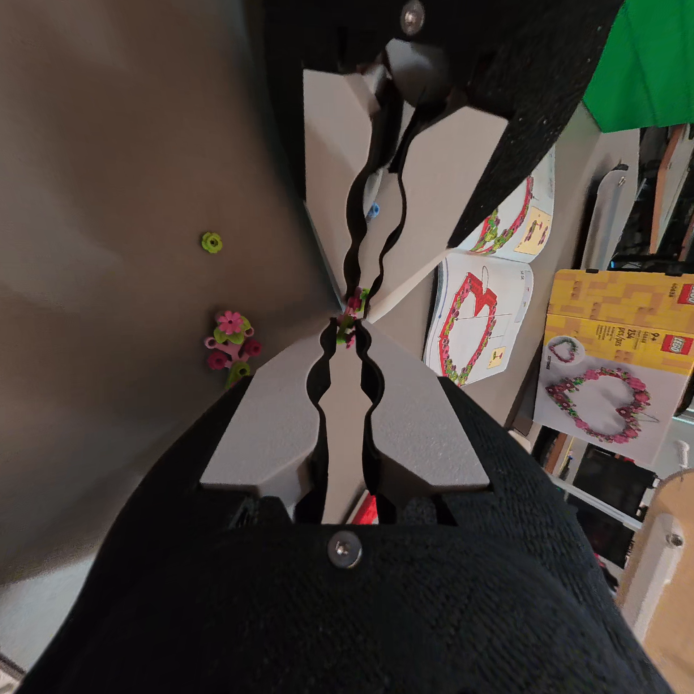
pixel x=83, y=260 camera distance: 0.094 meters
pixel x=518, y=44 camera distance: 0.070 meters
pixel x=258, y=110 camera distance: 0.116 meters
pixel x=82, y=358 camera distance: 0.100 meters
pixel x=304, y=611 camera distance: 0.043 meters
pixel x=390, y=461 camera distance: 0.069 meters
